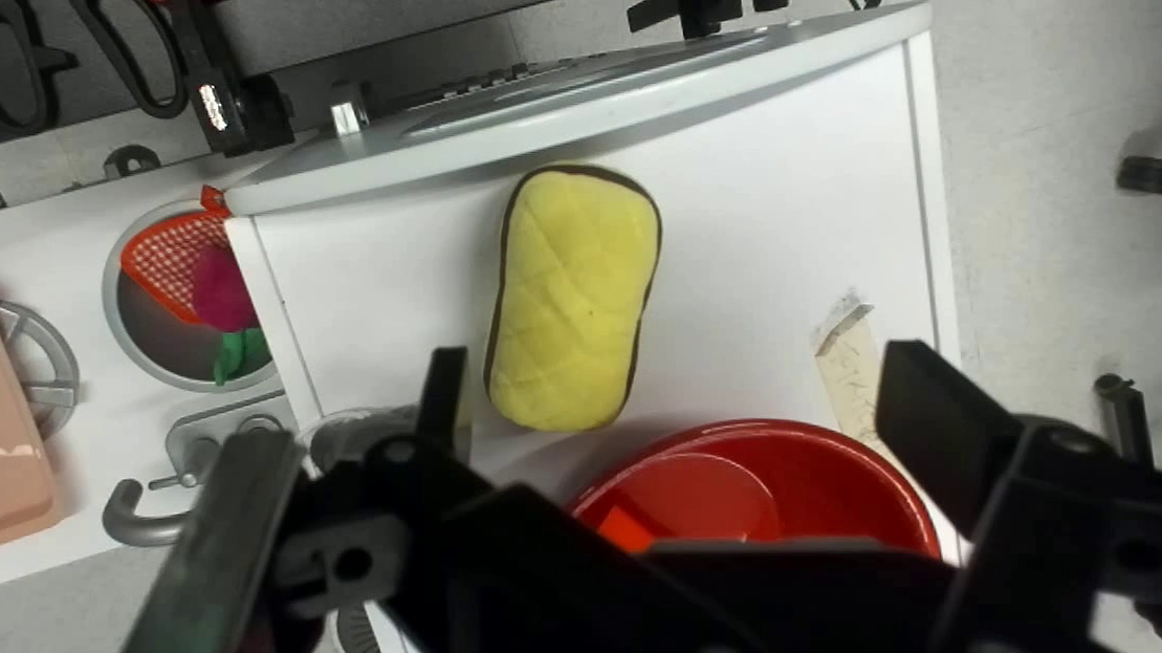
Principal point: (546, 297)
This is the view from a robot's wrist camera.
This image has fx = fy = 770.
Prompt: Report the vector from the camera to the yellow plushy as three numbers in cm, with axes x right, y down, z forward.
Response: (1.2, -1.6, 23.2)

